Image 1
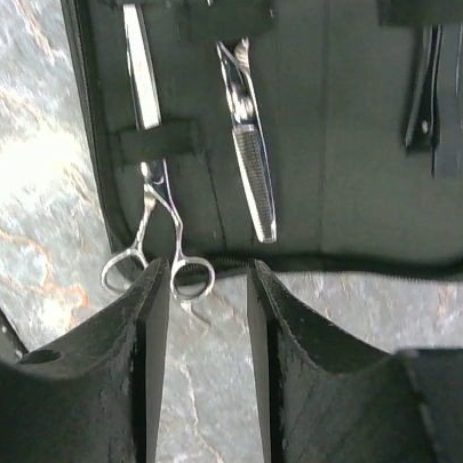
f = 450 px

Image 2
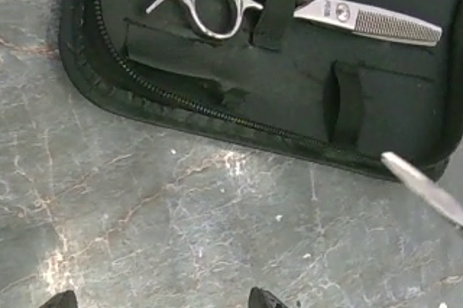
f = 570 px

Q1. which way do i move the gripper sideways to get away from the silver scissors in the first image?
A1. Right

